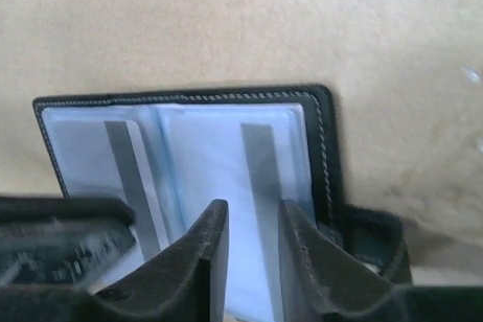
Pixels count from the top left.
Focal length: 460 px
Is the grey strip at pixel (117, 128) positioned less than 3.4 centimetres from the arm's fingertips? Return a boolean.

False

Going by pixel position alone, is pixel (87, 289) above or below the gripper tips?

Below

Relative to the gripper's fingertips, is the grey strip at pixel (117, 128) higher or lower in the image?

Higher

